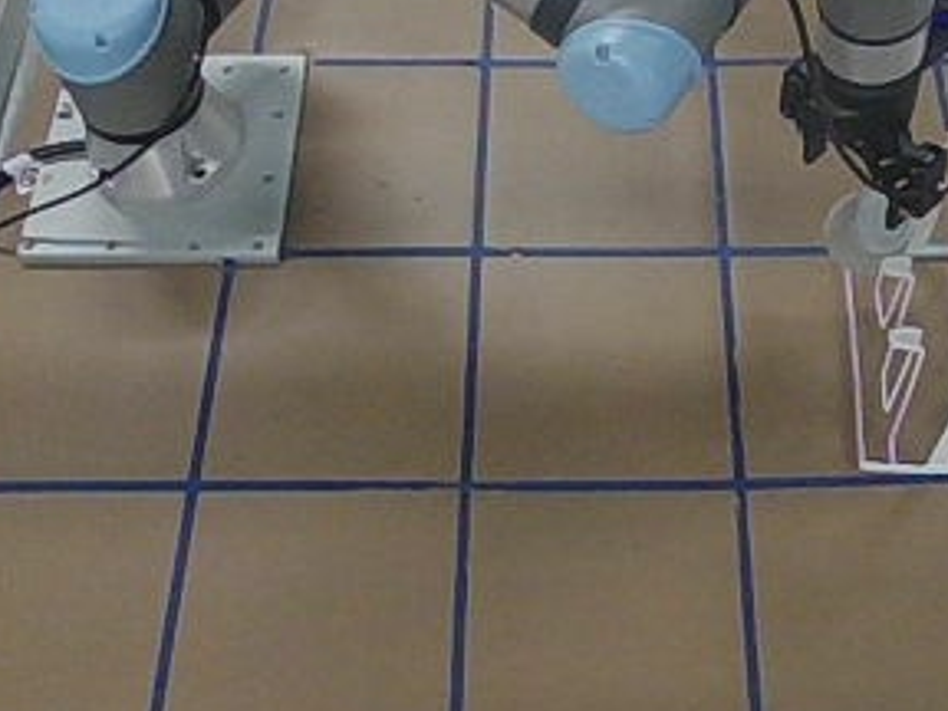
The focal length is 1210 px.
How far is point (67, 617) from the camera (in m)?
1.005
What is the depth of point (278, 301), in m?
1.153
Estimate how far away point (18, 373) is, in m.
1.114
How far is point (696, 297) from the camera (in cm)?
115.0
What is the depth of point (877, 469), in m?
1.062
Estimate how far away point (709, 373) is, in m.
1.110
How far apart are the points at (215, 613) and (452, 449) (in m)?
0.239
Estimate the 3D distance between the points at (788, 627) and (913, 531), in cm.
13.8
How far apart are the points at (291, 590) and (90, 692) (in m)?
0.172
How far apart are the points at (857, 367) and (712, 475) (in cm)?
17.1
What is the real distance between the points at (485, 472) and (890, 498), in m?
0.353
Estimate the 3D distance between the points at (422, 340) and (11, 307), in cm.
39.2
